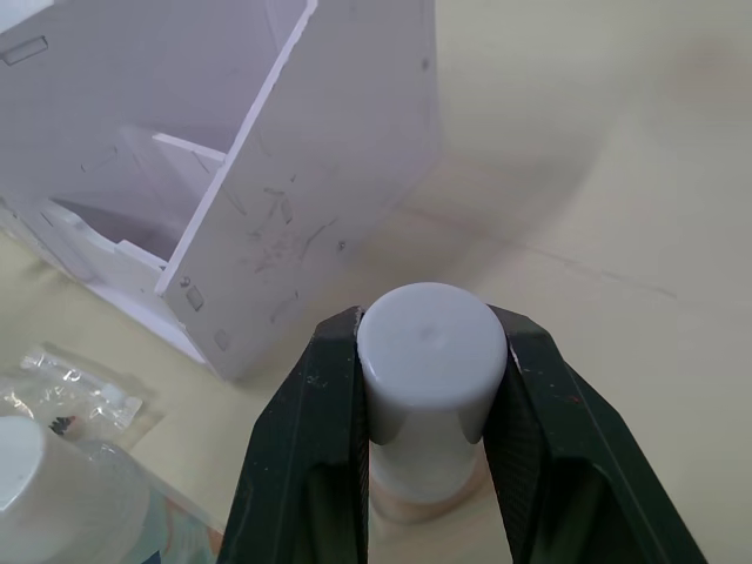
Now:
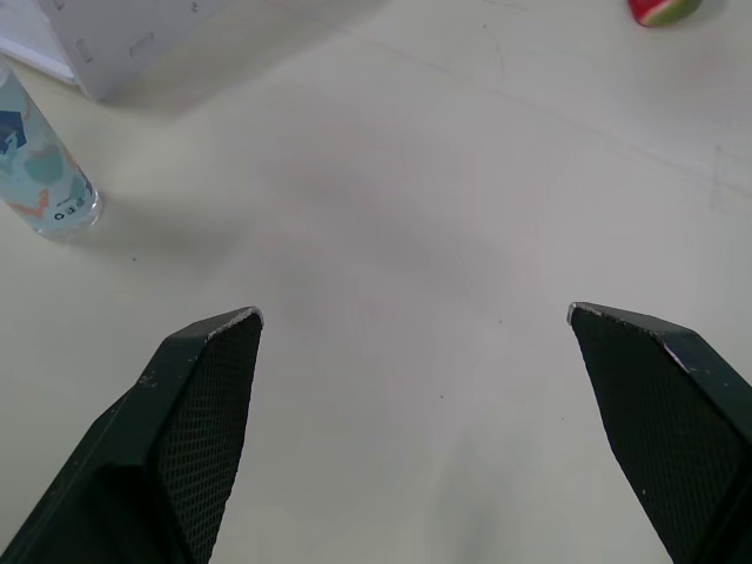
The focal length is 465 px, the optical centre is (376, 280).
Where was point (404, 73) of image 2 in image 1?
[629, 316]
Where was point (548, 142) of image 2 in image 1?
out of view
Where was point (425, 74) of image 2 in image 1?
[660, 315]
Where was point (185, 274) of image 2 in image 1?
out of view
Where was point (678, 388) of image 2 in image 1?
on the gripper
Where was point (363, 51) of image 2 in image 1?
[563, 284]
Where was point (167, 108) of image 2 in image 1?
hidden
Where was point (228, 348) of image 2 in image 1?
on the gripper
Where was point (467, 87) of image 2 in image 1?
[731, 334]
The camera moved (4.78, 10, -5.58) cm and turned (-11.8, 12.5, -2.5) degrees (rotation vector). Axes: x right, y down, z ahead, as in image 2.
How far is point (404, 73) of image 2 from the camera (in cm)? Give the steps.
Same point in image 1: (629, 316)
Lens distortion: small
Corrected for the turn = (629, 316) rotated by (11.8, -12.5, 2.5) degrees = (511, 229)
Shift in y = 229 - 73 = 156 px
Pixels from centre = 229 - 280 = -51 px
Depth = (focal length * move down - pixels from centre * move ahead) / shift = (465 * 10 - (-51) * (-5.58)) / 156 = (4650 - 284.58) / 156 = 4365.42 / 156 = 28.0 cm
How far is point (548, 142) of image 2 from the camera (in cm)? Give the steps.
Same point in image 1: out of view, so can't triangulate
Depth ≈ 25.3 cm
